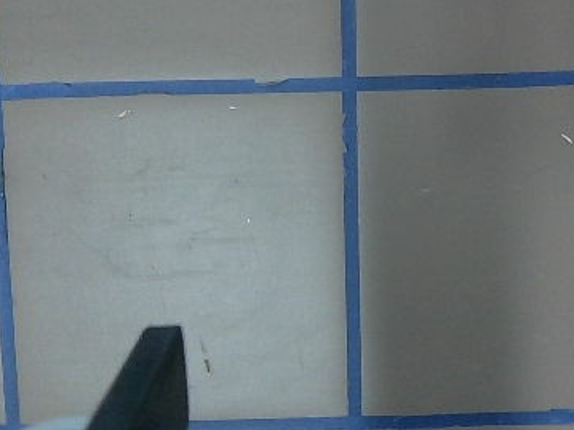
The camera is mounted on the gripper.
measured depth of pixel 456,416 (millimeters): 531
est. distance pixel 421,13 to pixel 366,238 (millimeters): 157
camera-to-pixel 366,238 distance (millimeters): 515
pixel 331,362 distance to camera (millimeters): 532
